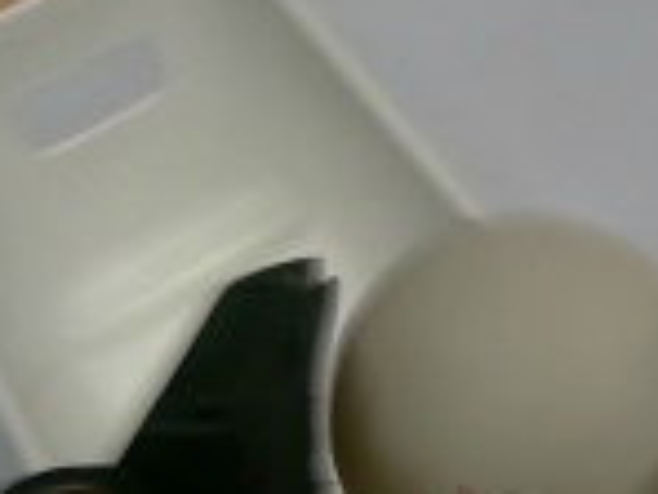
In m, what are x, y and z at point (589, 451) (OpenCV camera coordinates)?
(0.024, 0.019, 0.086)

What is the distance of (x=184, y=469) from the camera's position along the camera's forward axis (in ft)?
0.242

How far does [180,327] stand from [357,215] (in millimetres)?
62

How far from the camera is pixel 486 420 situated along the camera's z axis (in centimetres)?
8.7

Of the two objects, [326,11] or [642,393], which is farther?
[326,11]

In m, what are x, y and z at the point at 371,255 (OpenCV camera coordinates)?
(0.013, 0.003, 0.290)

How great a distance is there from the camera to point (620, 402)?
0.087 meters

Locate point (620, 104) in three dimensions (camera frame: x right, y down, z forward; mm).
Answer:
(97, -47, 314)

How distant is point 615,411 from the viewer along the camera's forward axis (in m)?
0.087

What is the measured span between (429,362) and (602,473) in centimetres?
1.9

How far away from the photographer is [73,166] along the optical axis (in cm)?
27.4

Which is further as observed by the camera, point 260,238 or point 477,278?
point 260,238

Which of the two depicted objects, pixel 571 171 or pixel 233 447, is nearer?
pixel 233 447

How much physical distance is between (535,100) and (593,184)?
0.129ft

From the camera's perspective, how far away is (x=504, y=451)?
0.087 metres

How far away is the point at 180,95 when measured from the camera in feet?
0.905

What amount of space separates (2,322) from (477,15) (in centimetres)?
19.0

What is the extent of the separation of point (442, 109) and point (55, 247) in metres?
0.130

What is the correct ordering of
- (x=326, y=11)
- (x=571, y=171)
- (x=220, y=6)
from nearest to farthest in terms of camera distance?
(x=220, y=6) → (x=571, y=171) → (x=326, y=11)

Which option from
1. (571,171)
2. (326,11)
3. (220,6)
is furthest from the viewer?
(326,11)

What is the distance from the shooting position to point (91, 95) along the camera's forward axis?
13.87 inches

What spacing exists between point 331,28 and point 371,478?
28.1cm

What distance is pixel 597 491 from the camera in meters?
0.085
